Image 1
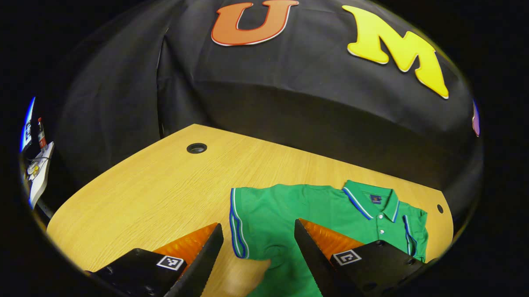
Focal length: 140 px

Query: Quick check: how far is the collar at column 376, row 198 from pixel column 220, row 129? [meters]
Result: Straight line: 0.499 m.
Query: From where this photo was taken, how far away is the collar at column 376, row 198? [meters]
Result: Somewhere near 0.232 m.
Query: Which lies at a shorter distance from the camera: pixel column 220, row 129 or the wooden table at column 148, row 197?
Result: The nearer one is the wooden table at column 148, row 197.
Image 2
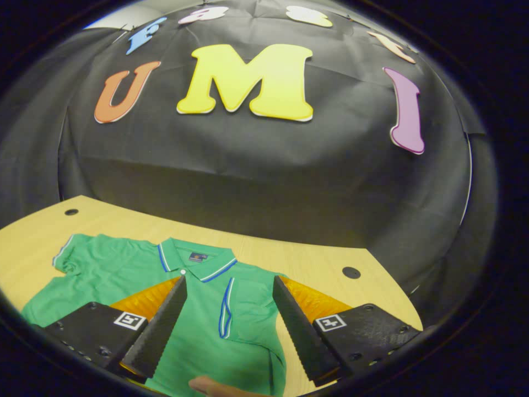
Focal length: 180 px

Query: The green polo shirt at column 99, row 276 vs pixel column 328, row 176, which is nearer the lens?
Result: That would be the green polo shirt at column 99, row 276.
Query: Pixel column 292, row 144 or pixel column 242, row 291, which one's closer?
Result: Pixel column 242, row 291 is closest.
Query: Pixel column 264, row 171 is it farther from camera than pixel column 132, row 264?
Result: yes
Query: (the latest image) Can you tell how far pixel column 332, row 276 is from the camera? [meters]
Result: Maybe 0.358 m.
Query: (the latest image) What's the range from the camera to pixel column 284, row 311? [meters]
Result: I'd say 0.106 m.
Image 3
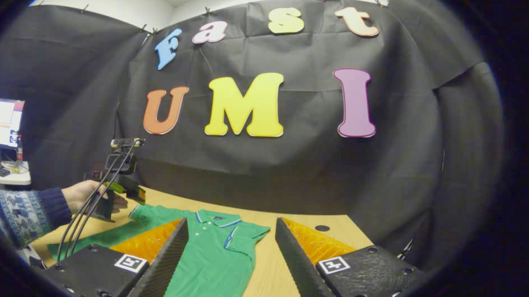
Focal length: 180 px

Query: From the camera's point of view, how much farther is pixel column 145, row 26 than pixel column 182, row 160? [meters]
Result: 0.177 m farther.
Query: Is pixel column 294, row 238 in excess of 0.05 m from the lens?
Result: yes
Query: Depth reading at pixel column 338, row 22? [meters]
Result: 0.672 m.
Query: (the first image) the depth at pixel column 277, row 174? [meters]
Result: Somewhere near 0.288 m.
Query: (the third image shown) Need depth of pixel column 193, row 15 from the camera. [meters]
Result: About 0.986 m.
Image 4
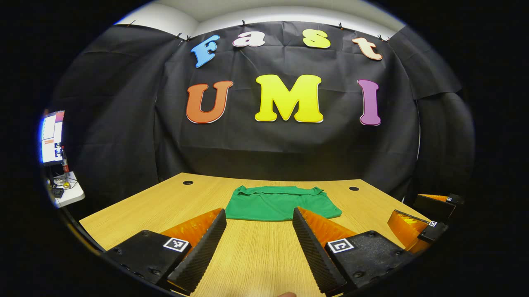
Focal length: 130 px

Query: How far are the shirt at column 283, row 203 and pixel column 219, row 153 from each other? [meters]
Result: About 0.425 m.
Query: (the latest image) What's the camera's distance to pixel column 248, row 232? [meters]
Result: Roughly 0.276 m from the viewpoint.
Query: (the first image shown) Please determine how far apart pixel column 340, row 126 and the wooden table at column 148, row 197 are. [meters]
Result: Best guess: 0.445 m.
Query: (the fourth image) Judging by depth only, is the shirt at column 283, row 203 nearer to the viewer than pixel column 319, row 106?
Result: yes
